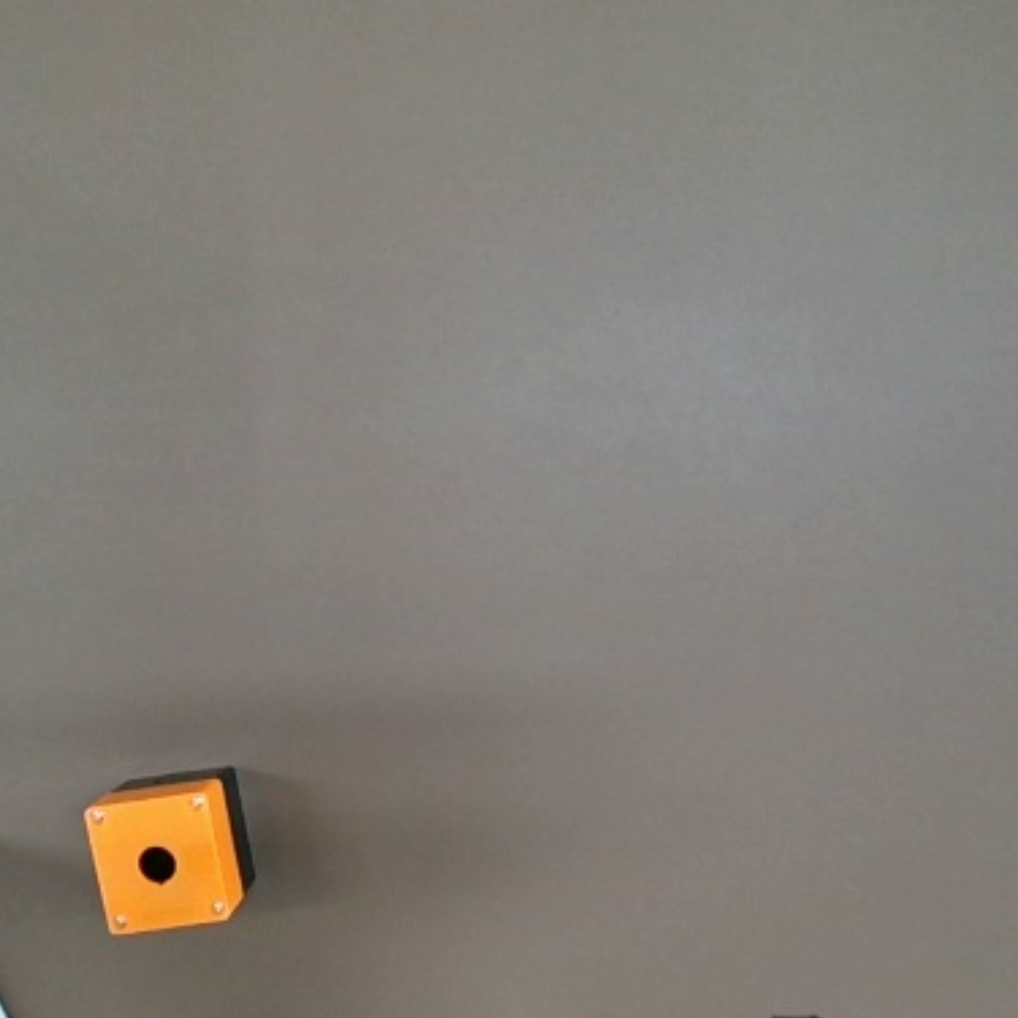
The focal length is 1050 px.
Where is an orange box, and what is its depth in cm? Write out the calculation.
Pixel: (172, 853)
Edges: (95, 865), (245, 840)
Span in the image = √((245 − 95)² + (865 − 840)²) = 152 px
Physical span ≈ 8.5 cm
Distance = focal length × physical span ÷ span in the image = 1050 × 8.5 ÷ 152 = 58.7 cm
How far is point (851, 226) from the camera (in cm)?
60.8
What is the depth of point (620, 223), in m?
0.608
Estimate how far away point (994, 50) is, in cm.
59.2
